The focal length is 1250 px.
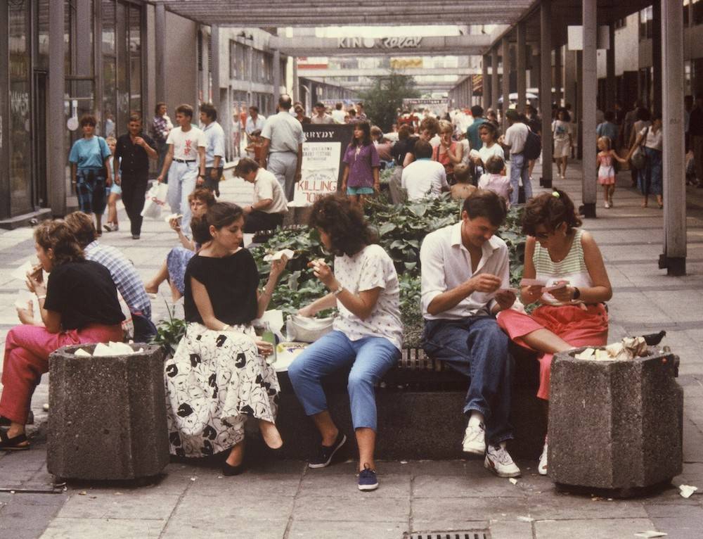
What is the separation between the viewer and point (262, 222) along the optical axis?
1194cm

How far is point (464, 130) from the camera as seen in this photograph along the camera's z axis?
28469 millimetres

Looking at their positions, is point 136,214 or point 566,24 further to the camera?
point 566,24

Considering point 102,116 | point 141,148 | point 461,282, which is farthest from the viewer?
point 102,116

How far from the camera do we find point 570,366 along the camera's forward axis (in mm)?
5367

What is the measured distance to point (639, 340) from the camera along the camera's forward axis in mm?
5426

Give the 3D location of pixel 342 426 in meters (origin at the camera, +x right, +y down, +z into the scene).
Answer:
(-0.04, 0.77, 6.16)

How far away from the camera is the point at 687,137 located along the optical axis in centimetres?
2431

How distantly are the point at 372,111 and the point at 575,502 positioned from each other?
35.7 m

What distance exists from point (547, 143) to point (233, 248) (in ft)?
66.2

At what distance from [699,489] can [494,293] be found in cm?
137

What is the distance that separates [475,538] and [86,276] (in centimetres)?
240

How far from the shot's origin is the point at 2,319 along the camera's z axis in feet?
32.8

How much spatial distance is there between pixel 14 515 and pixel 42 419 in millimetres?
1596

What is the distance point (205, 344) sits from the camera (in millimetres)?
5949

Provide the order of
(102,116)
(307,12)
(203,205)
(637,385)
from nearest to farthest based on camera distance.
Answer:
(637,385) → (203,205) → (102,116) → (307,12)

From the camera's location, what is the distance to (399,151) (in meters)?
18.8

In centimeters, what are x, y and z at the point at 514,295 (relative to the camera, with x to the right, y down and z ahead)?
(79, 12, 607)

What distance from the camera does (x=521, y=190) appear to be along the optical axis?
19156 millimetres

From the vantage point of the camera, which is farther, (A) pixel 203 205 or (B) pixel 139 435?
(A) pixel 203 205

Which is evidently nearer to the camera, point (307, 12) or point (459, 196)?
point (459, 196)

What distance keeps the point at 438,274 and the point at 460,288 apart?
0.68ft

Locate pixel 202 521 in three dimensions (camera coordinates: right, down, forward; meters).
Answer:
(-0.62, 1.05, 5.21)
